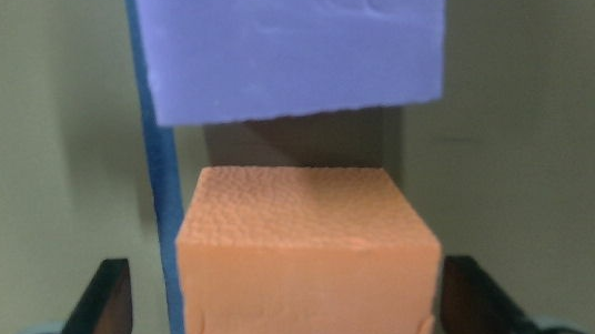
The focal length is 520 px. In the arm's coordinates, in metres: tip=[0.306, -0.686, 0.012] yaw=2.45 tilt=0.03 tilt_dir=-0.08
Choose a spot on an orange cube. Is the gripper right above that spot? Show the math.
Orange cube: at (306, 289)
Going straight down, the gripper lands at: (286, 267)
Offset right in the picture ~ 0.004 m
Offset up in the picture ~ 0.014 m (measured parallel to the ground, though from here the point appears below the landing spot)
Picture right, in the arm's axes = (cos(yaw), sin(yaw)) = (cos(2.45), sin(2.45)) = (-0.770, 0.638)
Picture up, in the arm's axes = (-sin(yaw), cos(yaw)) = (-0.638, -0.770)
Move = offset right * picture right + offset up * picture up = 0.004 * (-0.770, 0.638) + 0.014 * (-0.638, -0.770) = (-0.012, -0.008) m
Goal = tip + move = (0.306, -0.686) + (-0.012, -0.008) = (0.294, -0.694) m
Distance to move = sqrt((-0.012)**2 + (-0.008)**2) = 0.014 m
Lined up (within 0.02 m)? 0.014 < 0.02, so yes
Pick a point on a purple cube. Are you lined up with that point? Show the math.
Purple cube: at (284, 0)
Going straight down, the gripper lands at: (286, 267)
Offset right in the picture ~ -0.002 m
Offset up in the picture ~ 0.078 m
Picture right, in the arm's axes = (cos(yaw), sin(yaw)) = (cos(2.45), sin(2.45)) = (-0.770, 0.638)
Picture up, in the arm's axes = (-sin(yaw), cos(yaw)) = (-0.638, -0.770)
Move = offset right * picture right + offset up * picture up = -0.002 * (-0.770, 0.638) + 0.078 * (-0.638, -0.770) = (-0.048, -0.061) m
Goal = tip + move = (0.306, -0.686) + (-0.048, -0.061) = (0.258, -0.747) m
Distance to move = sqrt((-0.048)**2 + (-0.061)**2) = 0.078 m
Lined up (within 0.02 m)? 0.078 >= 0.02, so no
